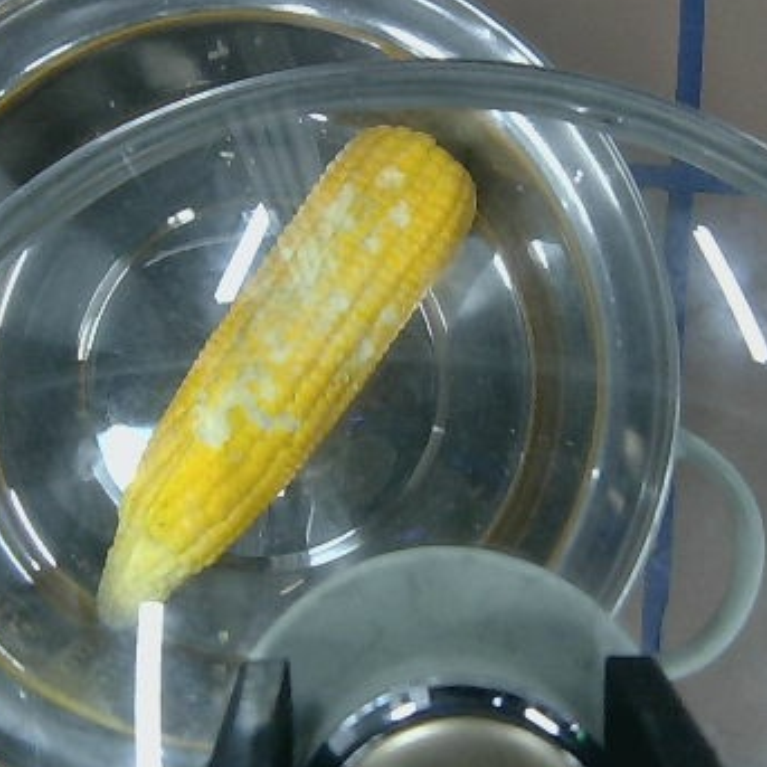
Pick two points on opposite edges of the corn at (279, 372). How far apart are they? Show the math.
True size ≈ 18.0 cm
Edges: (108, 622), (437, 143)
Size in pixels = √((437 − 108)² + (622 − 143)²) = 581 px
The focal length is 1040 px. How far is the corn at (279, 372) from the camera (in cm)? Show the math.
Distance = focal length × true size ÷ size in pixels = 1040 × 18.0 ÷ 581 = 32.2 cm
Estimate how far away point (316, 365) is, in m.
0.318
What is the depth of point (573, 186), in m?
0.294
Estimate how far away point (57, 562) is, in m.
0.318
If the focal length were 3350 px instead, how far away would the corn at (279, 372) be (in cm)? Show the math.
Distance = focal length × true size ÷ size in pixels = 3350 × 18.0 ÷ 581 = 103.8 cm
